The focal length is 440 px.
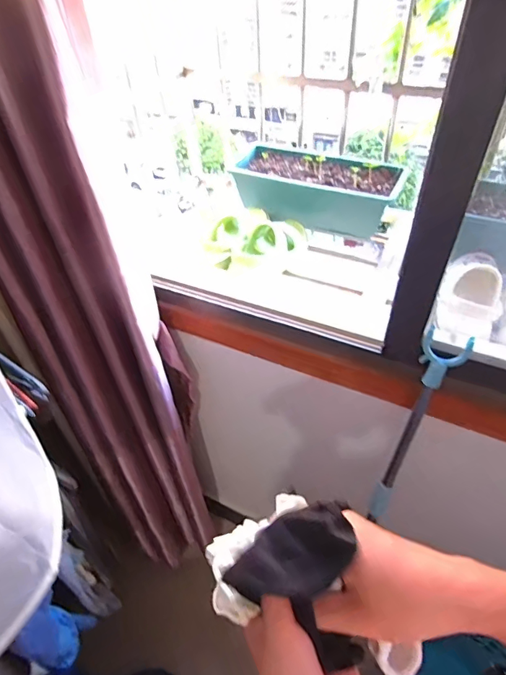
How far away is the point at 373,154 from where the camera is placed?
44.52 inches

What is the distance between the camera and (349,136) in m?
1.132

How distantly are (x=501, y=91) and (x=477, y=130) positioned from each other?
3.7 centimetres

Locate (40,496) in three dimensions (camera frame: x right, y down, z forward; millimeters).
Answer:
(-193, 144, 395)

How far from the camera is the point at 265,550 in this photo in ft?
0.988

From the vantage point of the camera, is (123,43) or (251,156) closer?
(123,43)

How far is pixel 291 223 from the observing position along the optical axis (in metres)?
1.090

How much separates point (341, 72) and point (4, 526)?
1131 millimetres

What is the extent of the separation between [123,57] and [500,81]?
0.901 meters

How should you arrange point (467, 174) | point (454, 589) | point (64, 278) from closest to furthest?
point (454, 589) < point (467, 174) < point (64, 278)

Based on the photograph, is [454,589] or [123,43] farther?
[123,43]

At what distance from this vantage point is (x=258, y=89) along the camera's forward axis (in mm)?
1150

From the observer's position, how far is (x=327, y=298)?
1015 millimetres

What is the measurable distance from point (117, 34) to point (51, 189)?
625 mm

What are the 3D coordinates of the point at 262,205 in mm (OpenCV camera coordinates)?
(27, -379, 1250)

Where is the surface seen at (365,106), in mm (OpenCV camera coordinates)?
(274, -568, 1076)

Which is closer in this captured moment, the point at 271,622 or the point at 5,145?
the point at 271,622

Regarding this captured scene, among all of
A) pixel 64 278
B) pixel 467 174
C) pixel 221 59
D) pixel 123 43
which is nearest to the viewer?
pixel 467 174

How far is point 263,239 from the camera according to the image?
1.065 m

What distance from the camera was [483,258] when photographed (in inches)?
37.77

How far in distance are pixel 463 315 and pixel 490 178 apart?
1.272ft

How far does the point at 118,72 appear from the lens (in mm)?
1001

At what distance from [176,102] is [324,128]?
42.7 centimetres
